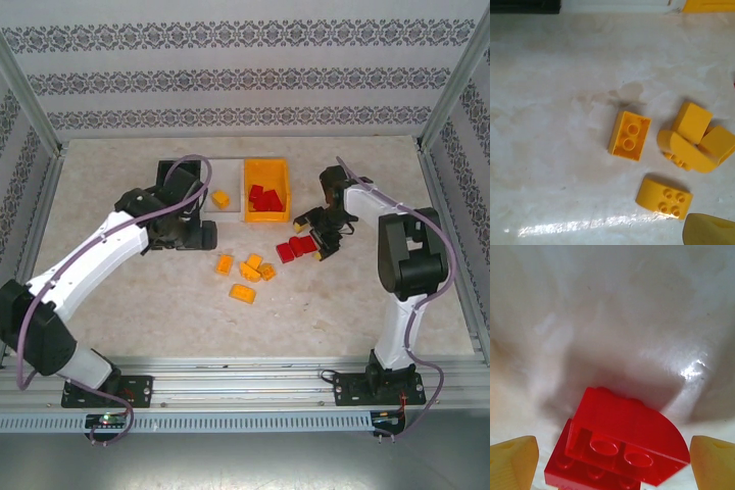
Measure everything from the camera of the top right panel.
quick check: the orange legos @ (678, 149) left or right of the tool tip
That's right.
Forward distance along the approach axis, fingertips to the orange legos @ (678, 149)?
Roughly 14 centimeters ahead of the tips.
